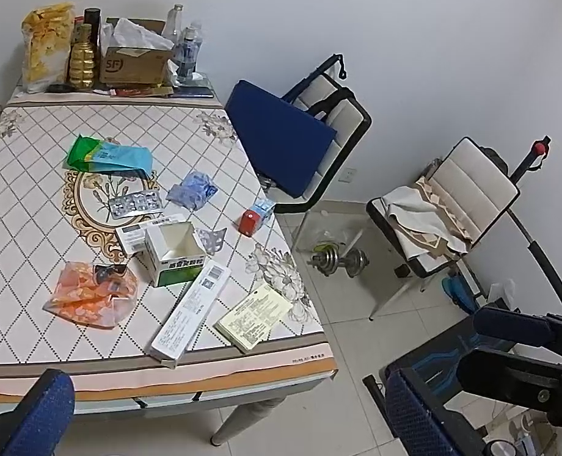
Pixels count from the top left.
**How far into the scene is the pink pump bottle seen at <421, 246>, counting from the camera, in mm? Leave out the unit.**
No pink pump bottle visible

**From where this photo was taken, how far away is the spot at pixel <113, 129>, in mm? Leave out the unit.**
910

**how far away is the worktop seen at <30, 226> from the camera in this shot
(Unit: mm) Leave out the unit.**
611

**Locate a long white carton and estimate the distance from the camera (mm).**
<192, 312>, 576 mm

**Estimate how far from the lens the counter seen at <128, 378> is. (Unit: mm) Leave out the unit.**
493

